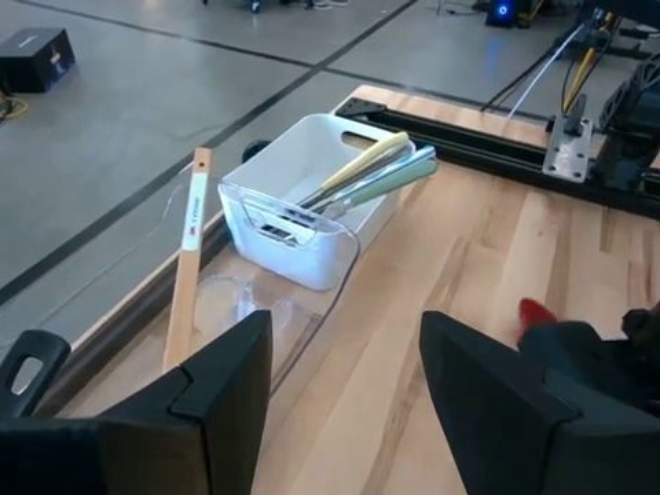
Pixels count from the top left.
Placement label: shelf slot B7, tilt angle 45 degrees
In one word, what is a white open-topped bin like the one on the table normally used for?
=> Storage
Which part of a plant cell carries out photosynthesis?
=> The chloroplast
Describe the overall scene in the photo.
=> Two dark gripper fingers reach over a light wooden tabletop edged with black rails. On the table are a white bin, a clear plastic container, a wooden stick with a label and some utensils with coloured handles. A grey floor and some equipment with cables can be seen beyond the table.
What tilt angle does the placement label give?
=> 45 degrees
Is the wooden stick @ (190, 255) within a radius of 10 cm around the gripper fingertips? Return JSON.
=> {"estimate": false}
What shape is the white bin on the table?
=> It is roughly rectangular with rounded corners and an open top.
